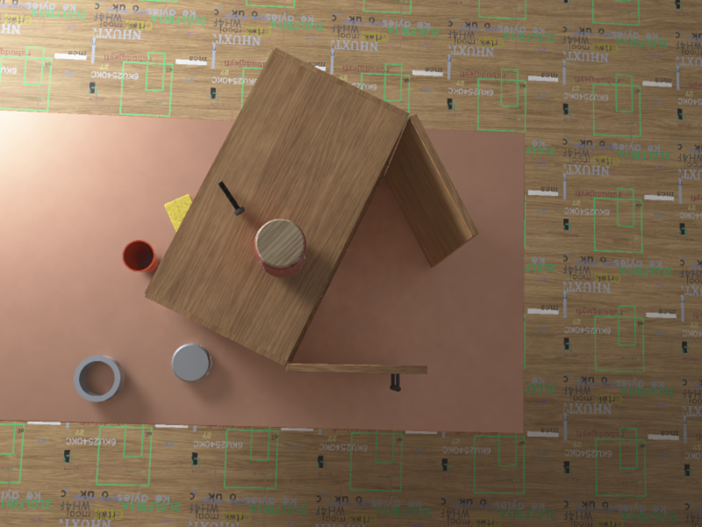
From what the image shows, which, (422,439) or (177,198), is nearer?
(177,198)

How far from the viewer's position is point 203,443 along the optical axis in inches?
96.98

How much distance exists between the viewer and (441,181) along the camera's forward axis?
1.462 meters

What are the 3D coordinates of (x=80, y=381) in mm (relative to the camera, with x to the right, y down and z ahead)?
(-586, 255, 1806)

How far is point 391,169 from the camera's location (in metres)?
1.812

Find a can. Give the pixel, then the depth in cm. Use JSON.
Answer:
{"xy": [191, 363], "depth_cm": 182.8}

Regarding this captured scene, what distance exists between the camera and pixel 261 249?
128.5cm

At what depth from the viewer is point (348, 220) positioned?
4.717 ft

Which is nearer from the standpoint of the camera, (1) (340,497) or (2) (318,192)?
(2) (318,192)

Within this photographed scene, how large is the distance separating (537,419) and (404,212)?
3.158 feet

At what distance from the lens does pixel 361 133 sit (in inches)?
57.39

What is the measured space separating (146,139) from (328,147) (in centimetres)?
64.1

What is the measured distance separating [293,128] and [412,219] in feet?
1.582

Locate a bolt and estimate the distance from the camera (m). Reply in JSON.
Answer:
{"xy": [231, 198], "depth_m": 1.418}

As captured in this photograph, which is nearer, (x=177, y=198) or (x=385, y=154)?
(x=385, y=154)

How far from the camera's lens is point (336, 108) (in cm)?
146.1

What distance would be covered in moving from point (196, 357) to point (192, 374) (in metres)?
0.037

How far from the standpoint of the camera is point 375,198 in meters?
1.931

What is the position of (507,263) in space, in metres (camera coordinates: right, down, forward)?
(0.362, -0.001, 1.929)
